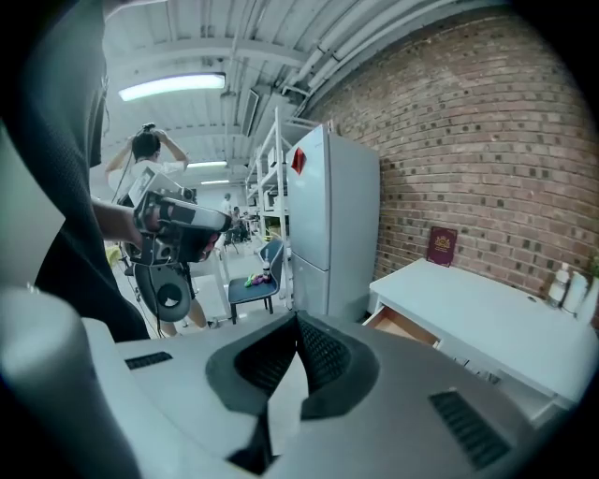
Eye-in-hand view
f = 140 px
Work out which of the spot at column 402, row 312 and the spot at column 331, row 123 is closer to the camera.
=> the spot at column 402, row 312
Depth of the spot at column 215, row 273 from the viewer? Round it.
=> about 110 centimeters
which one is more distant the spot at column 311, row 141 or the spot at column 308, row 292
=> the spot at column 308, row 292
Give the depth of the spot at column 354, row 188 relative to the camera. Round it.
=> about 82 centimeters
